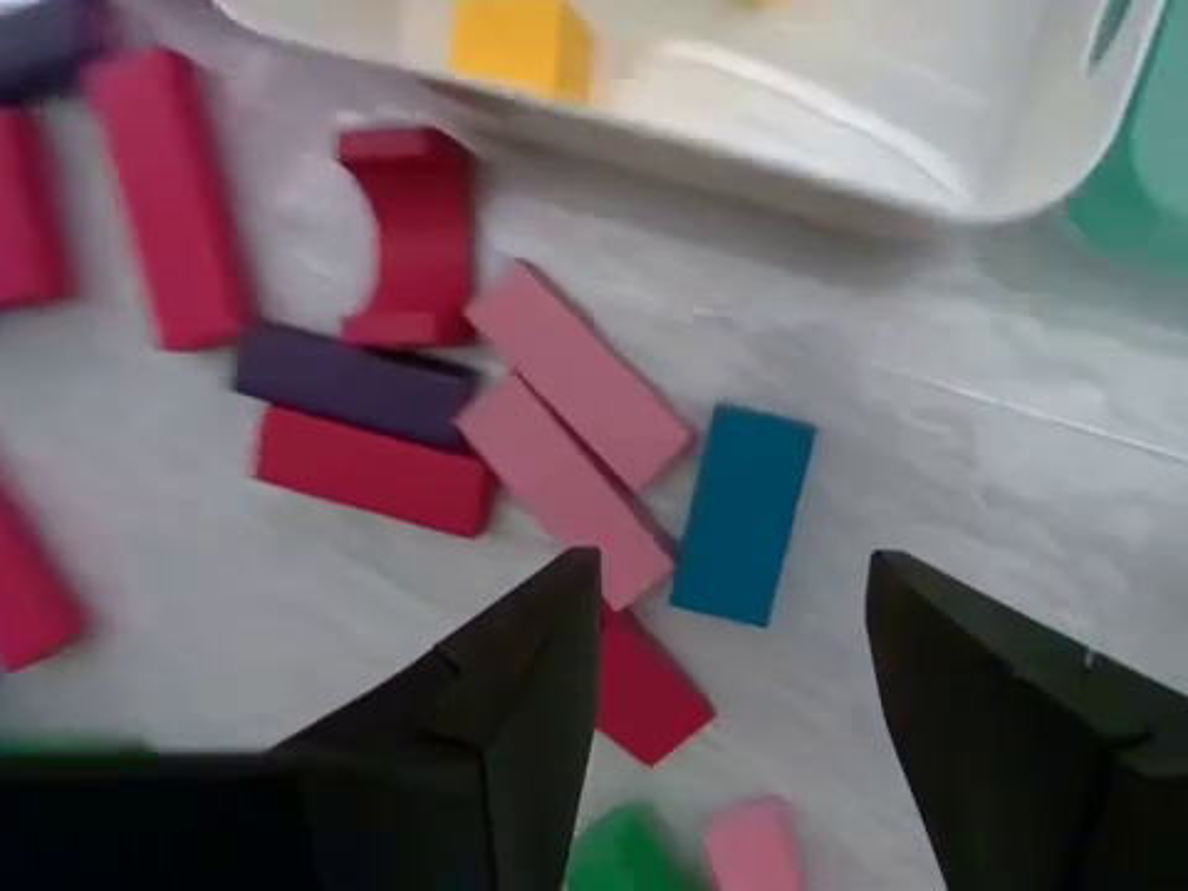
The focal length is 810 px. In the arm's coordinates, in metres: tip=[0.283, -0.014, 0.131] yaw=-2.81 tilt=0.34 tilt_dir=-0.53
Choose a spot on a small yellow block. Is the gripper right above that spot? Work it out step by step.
Small yellow block: at (520, 38)
Spot straight below the gripper: (804, 467)
Error right in the image ≈ -0.072 m
Error up in the image ≈ 0.113 m
Image right, in the arm's axes = (cos(yaw), sin(yaw)) = (cos(-2.81), sin(-2.81)) = (-0.946, -0.326)
Image up, in the arm's axes = (-sin(yaw), cos(yaw)) = (0.326, -0.946)
Move = error right × image right + error up × image up = -0.072 × (-0.946, -0.326) + 0.113 × (0.326, -0.946) = (0.105, -0.083) m
Goal = tip + move = (0.283, -0.014) + (0.105, -0.083) = (0.388, -0.097) m
Distance to move = √(0.105² + (-0.083)²) = 0.134 m
Lined up (within 0.02 m)? 0.134 ≥ 0.02, so no
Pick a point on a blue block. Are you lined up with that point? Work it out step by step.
Blue block: at (758, 444)
Spot straight below the gripper: (804, 467)
Error right in the image ≈ -0.013 m
Error up in the image ≈ 0.006 m
Image right, in the arm's axes = (cos(yaw), sin(yaw)) = (cos(-2.81), sin(-2.81)) = (-0.946, -0.326)
Image up, in the arm's axes = (-sin(yaw), cos(yaw)) = (0.326, -0.946)
Move = error right × image right + error up × image up = -0.013 × (-0.946, -0.326) + 0.006 × (0.326, -0.946) = (0.014, -0.001) m
Goal = tip + move = (0.283, -0.014) + (0.014, -0.001) = (0.297, -0.015) m
Distance to move = √(0.014² + (-0.001)²) = 0.014 m
Lined up (within 0.02 m)? 0.014 < 0.02, so yes
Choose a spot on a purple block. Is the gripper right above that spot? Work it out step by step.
Purple block: at (394, 394)
Spot straight below the gripper: (804, 467)
Error right in the image ≈ -0.121 m
Error up in the image ≈ 0.020 m
Image right, in the arm's axes = (cos(yaw), sin(yaw)) = (cos(-2.81), sin(-2.81)) = (-0.946, -0.326)
Image up, in the arm's axes = (-sin(yaw), cos(yaw)) = (0.326, -0.946)
Move = error right × image right + error up × image up = -0.121 × (-0.946, -0.326) + 0.020 × (0.326, -0.946) = (0.121, 0.021) m
Goal = tip + move = (0.283, -0.014) + (0.121, 0.021) = (0.404, 0.007) m
Distance to move = √(0.121² + 0.021²) = 0.123 m
Lined up (within 0.02 m)? 0.123 ≥ 0.02, so no
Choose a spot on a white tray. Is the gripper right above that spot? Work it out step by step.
White tray: at (874, 112)
Spot straight below the gripper: (804, 467)
Error right in the image ≈ 0.017 m
Error up in the image ≈ 0.099 m
Image right, in the arm's axes = (cos(yaw), sin(yaw)) = (cos(-2.81), sin(-2.81)) = (-0.946, -0.326)
Image up, in the arm's axes = (-sin(yaw), cos(yaw)) = (0.326, -0.946)
Move = error right × image right + error up × image up = 0.017 × (-0.946, -0.326) + 0.099 × (0.326, -0.946) = (0.016, -0.099) m
Goal = tip + move = (0.283, -0.014) + (0.016, -0.099) = (0.299, -0.113) m
Distance to move = √(0.016² + (-0.099)²) = 0.100 m
Lined up (within 0.02 m)? 0.100 ≥ 0.02, so no
